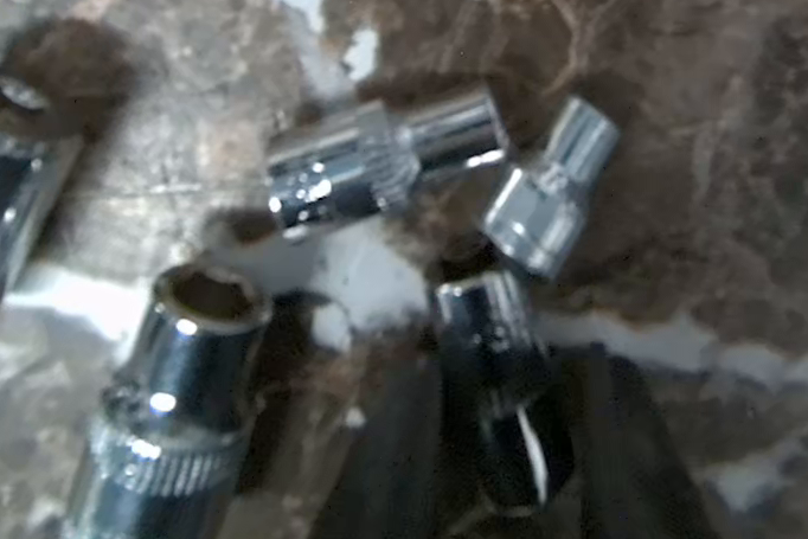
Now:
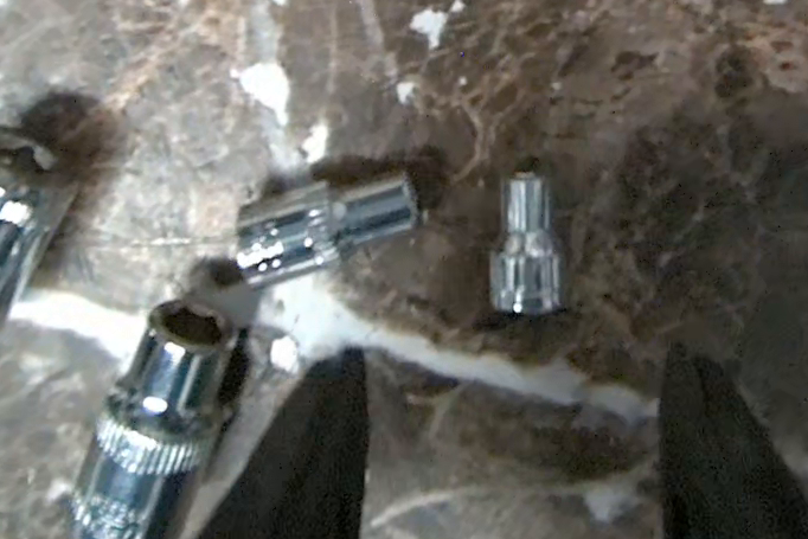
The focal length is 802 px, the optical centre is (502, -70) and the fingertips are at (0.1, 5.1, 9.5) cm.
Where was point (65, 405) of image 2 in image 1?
[46, 405]
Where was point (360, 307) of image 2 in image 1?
[426, 262]
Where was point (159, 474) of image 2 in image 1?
[177, 495]
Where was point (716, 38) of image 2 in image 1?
out of view
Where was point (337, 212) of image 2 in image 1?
[400, 143]
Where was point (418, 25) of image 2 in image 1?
out of view
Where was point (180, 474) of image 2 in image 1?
[204, 493]
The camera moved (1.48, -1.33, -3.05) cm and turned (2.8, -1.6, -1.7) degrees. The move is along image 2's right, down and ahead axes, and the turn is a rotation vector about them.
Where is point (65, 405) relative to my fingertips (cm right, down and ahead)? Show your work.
In image 1: (46, 405)
Lens distortion: small, but non-square pixels can throw off triangulation
Depth ≈ 12.5 cm
Right of the camera ≈ -6.8 cm
Down from the camera ≈ 6.9 cm
Offset = (right, down, depth) - fingertips = (-6.8, 6.9, 12.5) - (0.1, 5.1, 9.5) = (-6.9, 1.8, 3.0) cm
Is that point where the fingertips would close? no
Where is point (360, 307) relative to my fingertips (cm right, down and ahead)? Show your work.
In image 1: (426, 262)
Lens distortion: small
Without the rotation = (426, 262) rotated by (-2.8, 1.6, 1.7) degrees = (437, 306)
Shift in x = 437 - 360 = 77 px
Pixels from centre = 437 - 502 = -65 px
Depth = (focal length * move right - pixels from centre * move ahead) / shift = (802 * 1.48 - (-65) * (-3.05)) / 77 = (1186.96 - 198.25) / 77 = 988.71 / 77 = 12.8 cm
Right of the camera ≈ -2.3 cm
Down from the camera ≈ 5.6 cm
Offset = (right, down, depth) - fingertips = (-2.3, 5.6, 12.8) - (0.1, 5.1, 9.5) = (-2.4, 0.5, 3.3) cm
Is that point where the fingertips would close? no
